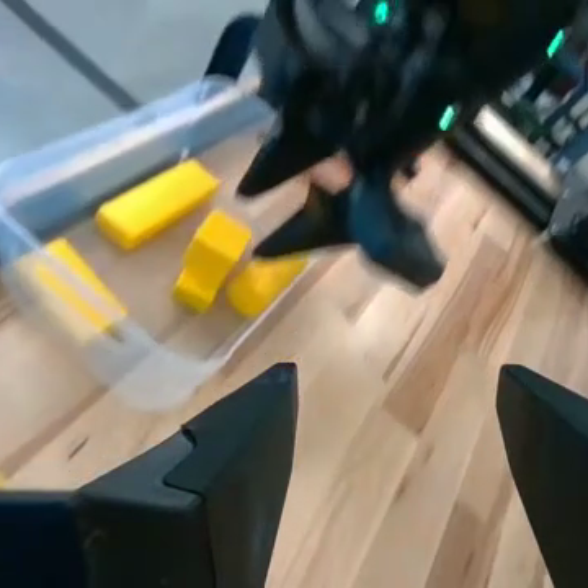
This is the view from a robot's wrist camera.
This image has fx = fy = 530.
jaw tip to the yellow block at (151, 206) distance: 29.4 centimeters.
